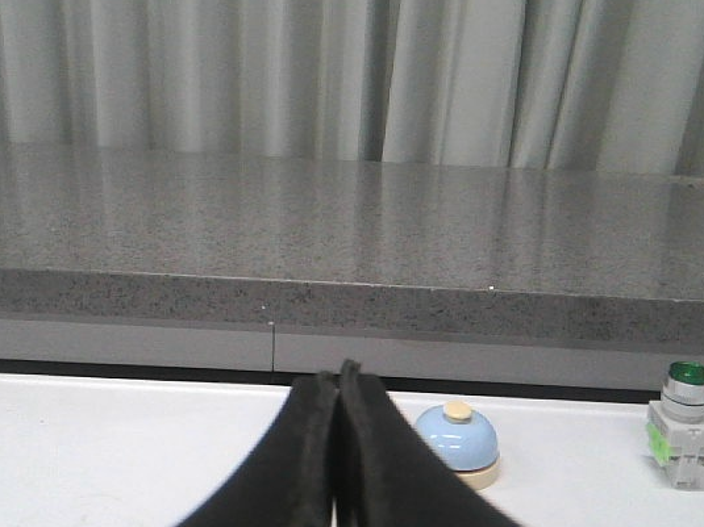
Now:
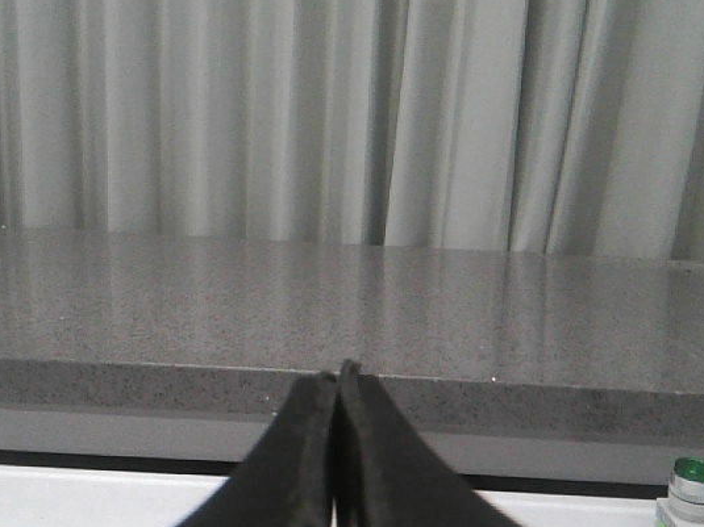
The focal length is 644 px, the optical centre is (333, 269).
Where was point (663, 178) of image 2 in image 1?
[670, 91]
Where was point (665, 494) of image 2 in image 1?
[658, 397]
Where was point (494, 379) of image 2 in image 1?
[491, 288]
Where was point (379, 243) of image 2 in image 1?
[377, 159]
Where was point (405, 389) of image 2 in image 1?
[402, 298]
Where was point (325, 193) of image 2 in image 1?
[322, 108]
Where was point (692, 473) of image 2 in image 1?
[687, 376]
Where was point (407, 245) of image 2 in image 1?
[405, 161]
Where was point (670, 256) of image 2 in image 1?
[673, 172]
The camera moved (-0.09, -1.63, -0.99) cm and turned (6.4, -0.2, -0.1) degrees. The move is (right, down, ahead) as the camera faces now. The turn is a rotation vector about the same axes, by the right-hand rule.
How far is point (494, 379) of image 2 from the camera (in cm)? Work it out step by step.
Match in image 1: (491, 288)
Lens distortion: small
Without the rotation = (491, 288) rotated by (-6.4, 0.2, 0.1) degrees = (495, 361)
Parallax in y = 361 - 379 = -18 px
Pixels from centre = 361 - 269 = 92 px
Depth = (focal length * move down - pixels from centre * move ahead) / parallax = (644 * (-1.63) - 92 * (-0.99)) / (-18) = (-1049.72 - (-91.08)) / (-18) = -958.64 / (-18) = 53.3 cm
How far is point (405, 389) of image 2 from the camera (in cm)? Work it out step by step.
Match in image 1: (402, 298)
Lens distortion: small
Without the rotation = (402, 298) rotated by (-6.4, 0.2, 0.1) degrees = (405, 371)
Parallax in y = 371 - 389 = -18 px
Pixels from centre = 371 - 269 = 102 px
Depth = (focal length * move down - pixels from centre * move ahead) / parallax = (644 * (-1.63) - 102 * (-0.99)) / (-18) = (-1049.72 - (-100.98)) / (-18) = -948.74 / (-18) = 52.7 cm
